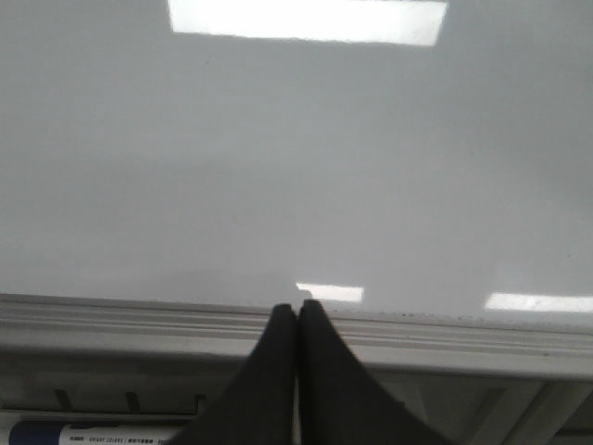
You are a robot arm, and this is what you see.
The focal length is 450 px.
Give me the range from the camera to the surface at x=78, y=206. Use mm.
176 mm.
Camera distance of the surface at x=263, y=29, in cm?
18.2 cm.
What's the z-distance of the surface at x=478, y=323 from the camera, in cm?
18.2 cm.
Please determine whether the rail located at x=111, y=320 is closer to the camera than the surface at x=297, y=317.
No.
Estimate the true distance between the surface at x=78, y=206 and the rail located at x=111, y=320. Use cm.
4.6 cm.
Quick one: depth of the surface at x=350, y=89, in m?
0.185 m.
